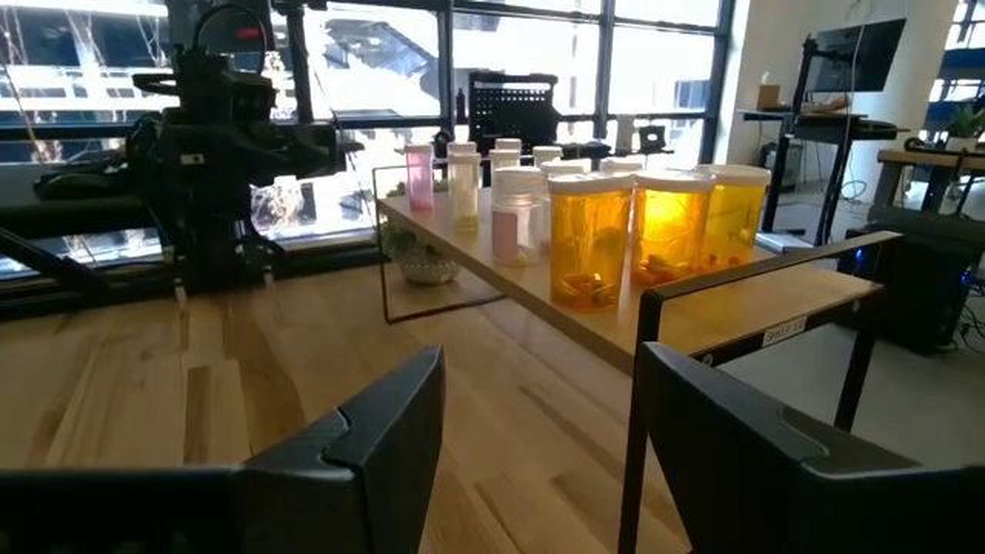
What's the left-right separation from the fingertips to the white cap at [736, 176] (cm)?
right: 12.4 cm
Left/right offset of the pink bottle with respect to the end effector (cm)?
left: 9.4 cm
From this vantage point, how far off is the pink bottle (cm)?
about 50.1 cm
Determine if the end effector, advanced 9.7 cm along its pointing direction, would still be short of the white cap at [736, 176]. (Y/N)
Y
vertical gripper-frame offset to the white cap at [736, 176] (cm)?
up: 1.0 cm
